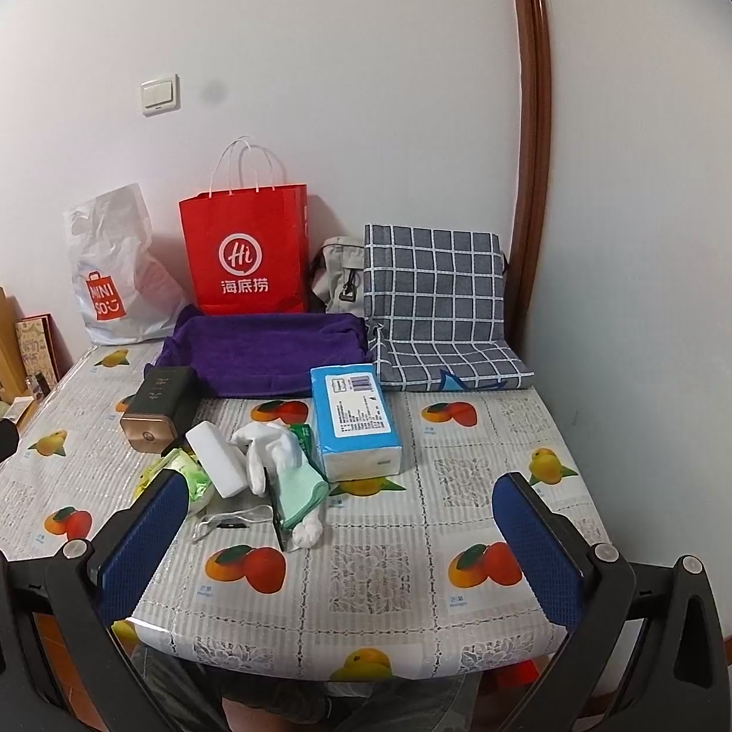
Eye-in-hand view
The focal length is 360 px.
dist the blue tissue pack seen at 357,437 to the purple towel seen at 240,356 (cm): 32
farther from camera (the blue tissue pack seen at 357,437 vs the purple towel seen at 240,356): purple towel
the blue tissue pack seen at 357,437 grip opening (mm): 89
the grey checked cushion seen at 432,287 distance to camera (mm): 625
